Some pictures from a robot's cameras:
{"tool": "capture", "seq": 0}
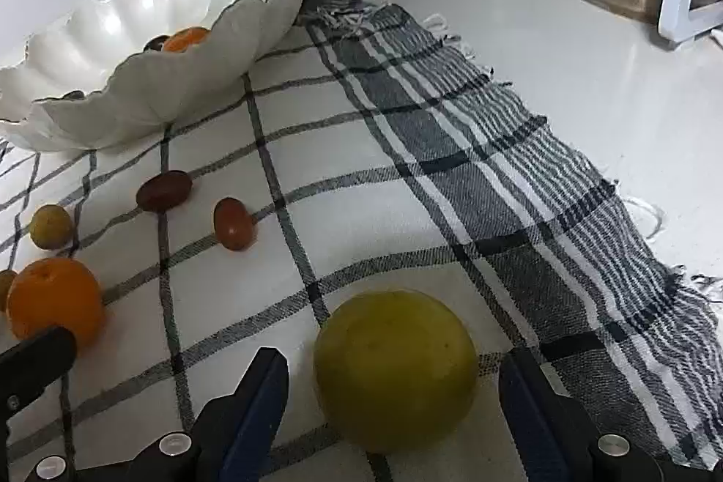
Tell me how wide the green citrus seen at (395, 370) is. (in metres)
0.045
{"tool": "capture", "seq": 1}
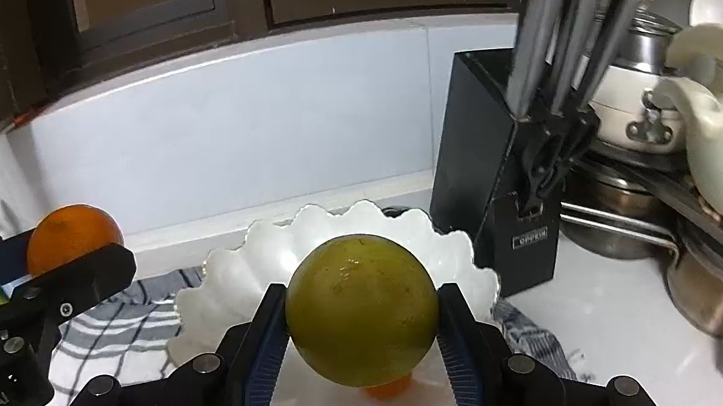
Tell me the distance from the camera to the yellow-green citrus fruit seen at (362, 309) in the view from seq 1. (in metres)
0.096
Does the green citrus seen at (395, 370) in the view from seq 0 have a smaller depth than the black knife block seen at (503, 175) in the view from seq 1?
yes
